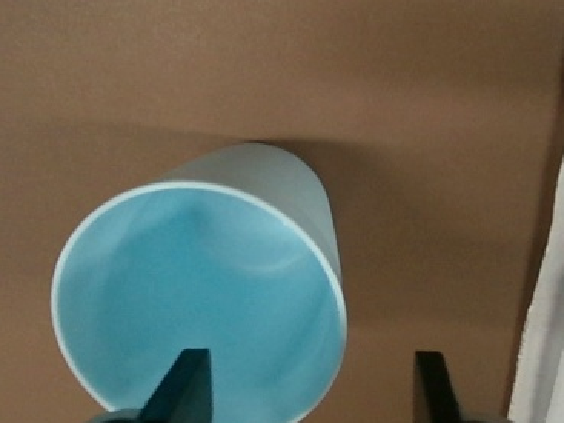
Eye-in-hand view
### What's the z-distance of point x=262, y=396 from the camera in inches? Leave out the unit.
7.2

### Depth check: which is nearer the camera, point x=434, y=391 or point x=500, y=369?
point x=434, y=391

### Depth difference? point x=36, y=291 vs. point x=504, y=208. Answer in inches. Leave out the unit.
1.6

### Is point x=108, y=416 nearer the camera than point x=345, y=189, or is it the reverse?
point x=108, y=416

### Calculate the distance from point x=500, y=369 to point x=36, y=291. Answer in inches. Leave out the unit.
7.6

